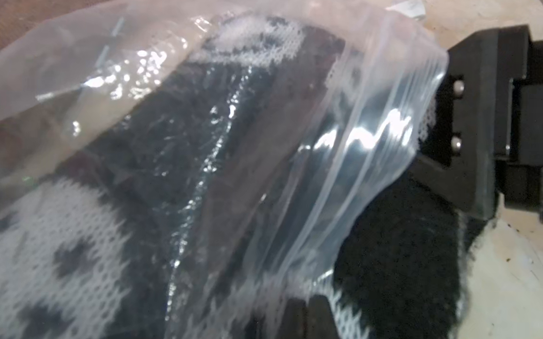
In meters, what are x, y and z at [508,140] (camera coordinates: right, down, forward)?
(0.085, -0.010, 0.106)

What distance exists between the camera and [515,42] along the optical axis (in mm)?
103

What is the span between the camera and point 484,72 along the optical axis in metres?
0.109

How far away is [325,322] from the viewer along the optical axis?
0.085 metres

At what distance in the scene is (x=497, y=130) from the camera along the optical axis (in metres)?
0.108

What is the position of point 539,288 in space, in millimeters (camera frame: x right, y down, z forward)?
(155, 64, 177)

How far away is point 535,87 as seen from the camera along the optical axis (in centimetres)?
10.2

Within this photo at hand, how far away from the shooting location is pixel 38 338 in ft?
0.334

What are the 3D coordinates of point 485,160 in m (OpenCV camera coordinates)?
(0.079, -0.003, 0.110)

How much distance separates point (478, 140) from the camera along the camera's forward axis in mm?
110

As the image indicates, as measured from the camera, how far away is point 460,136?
0.384ft

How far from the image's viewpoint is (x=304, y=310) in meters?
0.089
